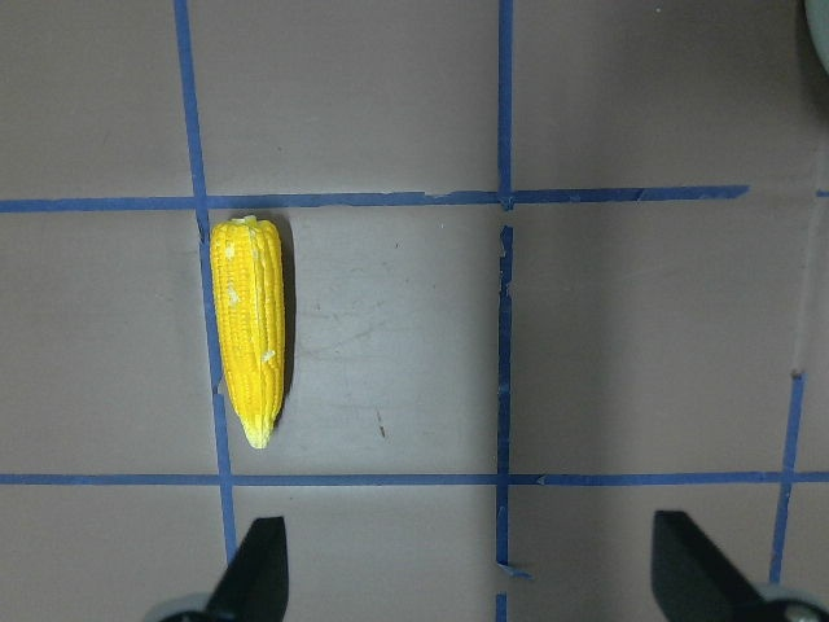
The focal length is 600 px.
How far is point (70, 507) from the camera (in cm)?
53.4
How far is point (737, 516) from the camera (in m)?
0.518
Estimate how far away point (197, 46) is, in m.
0.446
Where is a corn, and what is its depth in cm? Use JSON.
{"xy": [246, 253], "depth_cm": 43.4}
